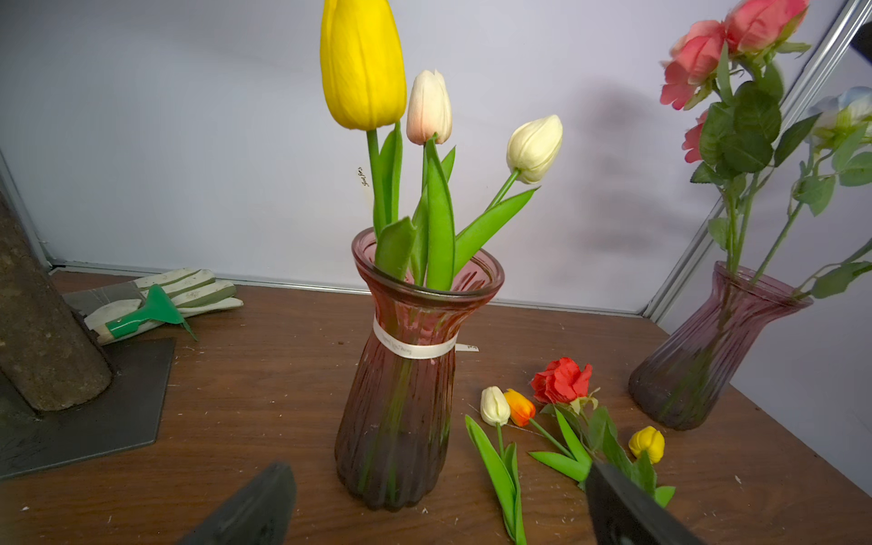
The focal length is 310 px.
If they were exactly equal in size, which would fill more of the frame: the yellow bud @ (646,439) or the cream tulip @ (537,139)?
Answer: the cream tulip
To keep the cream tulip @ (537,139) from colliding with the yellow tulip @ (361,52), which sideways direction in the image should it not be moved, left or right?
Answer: left
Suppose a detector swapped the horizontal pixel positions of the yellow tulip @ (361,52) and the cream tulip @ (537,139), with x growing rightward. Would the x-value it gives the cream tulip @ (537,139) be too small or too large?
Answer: too small
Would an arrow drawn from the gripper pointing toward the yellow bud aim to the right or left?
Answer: right
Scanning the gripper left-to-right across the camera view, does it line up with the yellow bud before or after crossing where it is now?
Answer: after
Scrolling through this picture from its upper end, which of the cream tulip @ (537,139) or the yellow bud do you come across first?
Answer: the cream tulip
